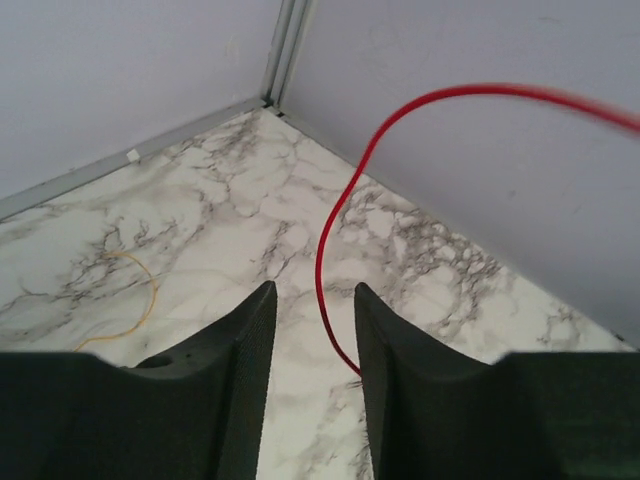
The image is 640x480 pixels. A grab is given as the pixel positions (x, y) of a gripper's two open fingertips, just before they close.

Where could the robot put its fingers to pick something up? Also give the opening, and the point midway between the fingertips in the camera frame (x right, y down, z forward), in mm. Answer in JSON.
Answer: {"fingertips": [[323, 208], [345, 218]], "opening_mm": 30, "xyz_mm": [19, -35, 495]}

